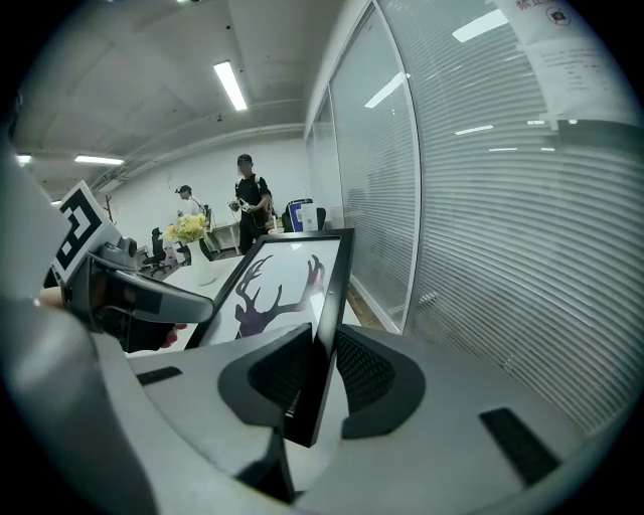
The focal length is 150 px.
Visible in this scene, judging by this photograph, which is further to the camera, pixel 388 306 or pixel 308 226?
pixel 388 306

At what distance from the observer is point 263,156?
3.04 meters

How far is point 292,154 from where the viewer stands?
312.7cm

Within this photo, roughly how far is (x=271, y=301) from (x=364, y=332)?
0.10m

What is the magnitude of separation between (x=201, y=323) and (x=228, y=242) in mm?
3974

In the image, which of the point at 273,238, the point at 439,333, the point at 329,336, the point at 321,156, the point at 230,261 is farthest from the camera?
the point at 321,156

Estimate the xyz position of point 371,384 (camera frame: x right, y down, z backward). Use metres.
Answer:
(0.027, 0.072, -0.067)

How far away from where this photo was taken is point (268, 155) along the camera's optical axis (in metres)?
3.05

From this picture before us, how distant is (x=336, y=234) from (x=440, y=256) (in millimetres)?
622

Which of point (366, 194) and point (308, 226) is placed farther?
point (366, 194)

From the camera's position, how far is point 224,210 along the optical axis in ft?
10.72

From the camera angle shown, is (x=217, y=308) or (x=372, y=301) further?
(x=372, y=301)

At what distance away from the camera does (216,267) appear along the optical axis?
78.8 centimetres

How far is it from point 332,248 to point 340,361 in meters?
0.11

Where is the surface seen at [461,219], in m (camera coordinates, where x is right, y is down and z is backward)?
(0.498, -0.126, -0.433)

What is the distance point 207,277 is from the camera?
1.988ft

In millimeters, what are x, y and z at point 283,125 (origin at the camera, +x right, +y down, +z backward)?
(-858, -2749, -2600)

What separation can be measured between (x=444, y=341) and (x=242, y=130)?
14.278 feet

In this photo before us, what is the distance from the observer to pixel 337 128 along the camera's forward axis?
1.25m

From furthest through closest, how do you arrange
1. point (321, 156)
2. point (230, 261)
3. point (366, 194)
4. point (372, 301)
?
point (321, 156) > point (372, 301) > point (366, 194) > point (230, 261)

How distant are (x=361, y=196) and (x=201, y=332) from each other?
1278 mm

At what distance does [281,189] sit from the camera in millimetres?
3382

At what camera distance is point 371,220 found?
43.86 inches
